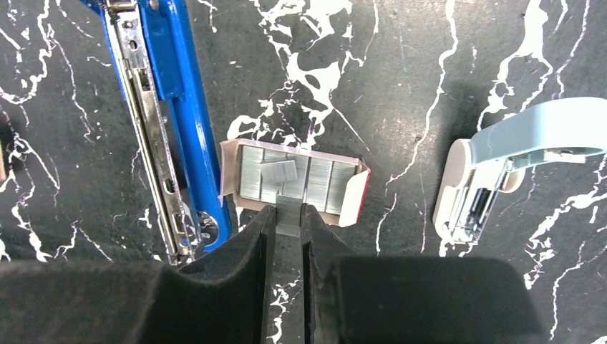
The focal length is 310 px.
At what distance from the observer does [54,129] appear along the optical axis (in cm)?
19.1

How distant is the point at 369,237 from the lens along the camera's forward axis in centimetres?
20.0

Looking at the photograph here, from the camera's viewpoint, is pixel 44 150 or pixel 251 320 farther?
pixel 44 150

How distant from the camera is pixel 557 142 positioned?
0.315ft

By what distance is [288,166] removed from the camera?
17.3 centimetres

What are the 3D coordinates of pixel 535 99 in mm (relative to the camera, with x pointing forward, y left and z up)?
(154, -116, 38)

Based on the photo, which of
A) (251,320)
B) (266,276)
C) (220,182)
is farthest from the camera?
(220,182)

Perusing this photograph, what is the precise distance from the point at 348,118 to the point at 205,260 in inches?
4.49

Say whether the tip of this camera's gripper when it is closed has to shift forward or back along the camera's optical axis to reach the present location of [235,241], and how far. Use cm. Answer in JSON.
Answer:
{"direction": "back", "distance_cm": 5.2}

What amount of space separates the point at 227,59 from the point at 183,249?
107mm

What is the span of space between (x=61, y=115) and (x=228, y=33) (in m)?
0.118

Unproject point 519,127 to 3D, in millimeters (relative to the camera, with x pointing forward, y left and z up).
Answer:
(109, -76, 17)

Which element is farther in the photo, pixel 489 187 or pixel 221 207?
pixel 221 207

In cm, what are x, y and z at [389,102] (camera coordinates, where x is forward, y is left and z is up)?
(16.3, -4.5, 3.8)

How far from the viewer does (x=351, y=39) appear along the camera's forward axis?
151mm

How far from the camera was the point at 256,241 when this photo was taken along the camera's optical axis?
0.096 meters

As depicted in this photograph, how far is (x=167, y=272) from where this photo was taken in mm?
37

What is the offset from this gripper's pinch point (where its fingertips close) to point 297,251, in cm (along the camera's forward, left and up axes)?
(6.2, -0.3, -3.5)

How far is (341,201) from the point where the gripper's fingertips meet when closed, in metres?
0.045

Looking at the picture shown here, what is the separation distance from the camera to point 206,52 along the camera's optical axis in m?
0.161

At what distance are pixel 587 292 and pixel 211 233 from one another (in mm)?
248

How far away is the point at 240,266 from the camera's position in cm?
7.5

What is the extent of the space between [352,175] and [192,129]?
3.65 inches

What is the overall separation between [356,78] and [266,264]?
4.14 inches

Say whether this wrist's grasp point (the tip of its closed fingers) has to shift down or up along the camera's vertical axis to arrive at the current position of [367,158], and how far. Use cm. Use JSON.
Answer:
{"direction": "up", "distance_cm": 2.7}

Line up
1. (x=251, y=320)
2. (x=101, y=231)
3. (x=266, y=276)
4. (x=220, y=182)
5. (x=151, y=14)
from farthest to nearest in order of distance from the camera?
(x=101, y=231), (x=220, y=182), (x=151, y=14), (x=266, y=276), (x=251, y=320)

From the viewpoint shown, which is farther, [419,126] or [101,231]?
[101,231]
